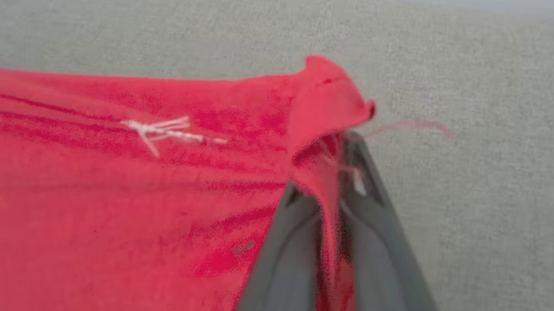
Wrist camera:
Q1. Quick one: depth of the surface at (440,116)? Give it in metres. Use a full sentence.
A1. Seen from the camera, the surface at (440,116) lies at a depth of 0.253 metres.

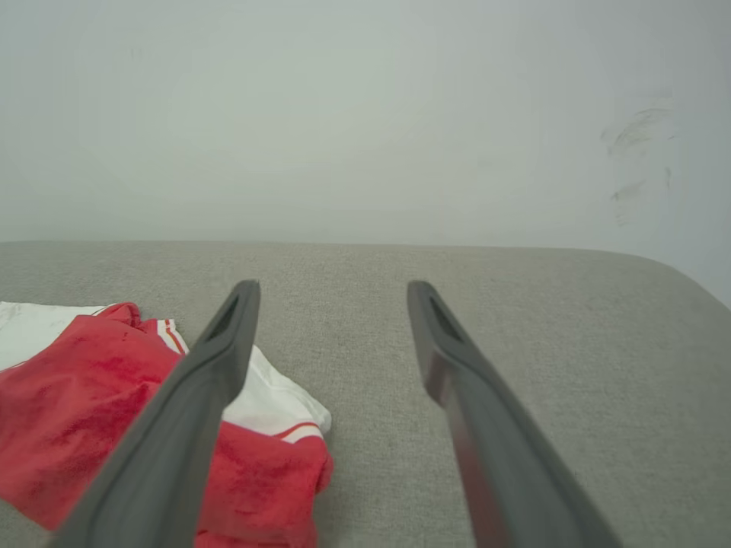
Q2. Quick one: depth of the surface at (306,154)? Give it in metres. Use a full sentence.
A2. Seen from the camera, the surface at (306,154) lies at a depth of 0.594 metres.

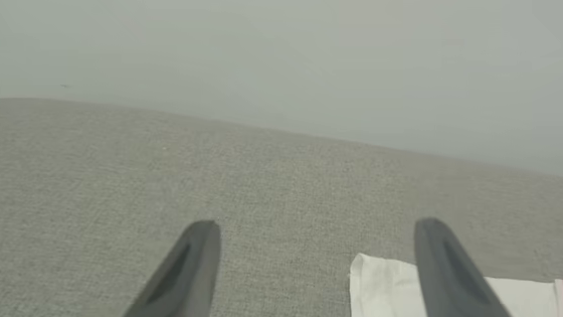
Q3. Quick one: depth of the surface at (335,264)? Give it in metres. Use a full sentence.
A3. Seen from the camera, the surface at (335,264) lies at a depth of 0.280 metres.

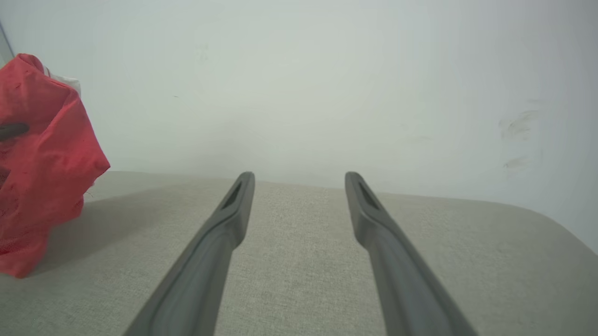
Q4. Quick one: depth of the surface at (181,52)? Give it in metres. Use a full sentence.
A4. Seen from the camera, the surface at (181,52) lies at a depth of 0.573 metres.

